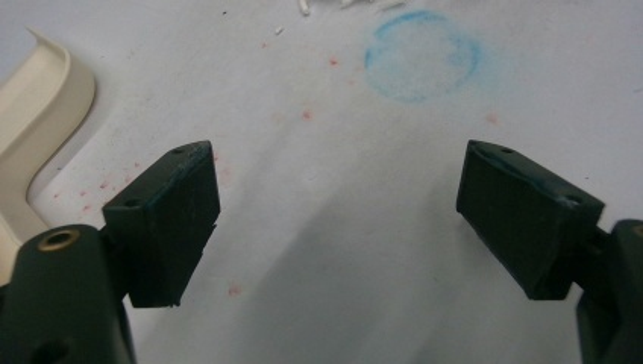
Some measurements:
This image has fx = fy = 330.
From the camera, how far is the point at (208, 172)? 100 mm
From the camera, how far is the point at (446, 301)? 98 mm
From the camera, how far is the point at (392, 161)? 121 mm
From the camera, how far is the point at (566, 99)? 113 mm
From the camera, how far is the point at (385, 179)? 119 mm
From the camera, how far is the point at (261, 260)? 119 mm
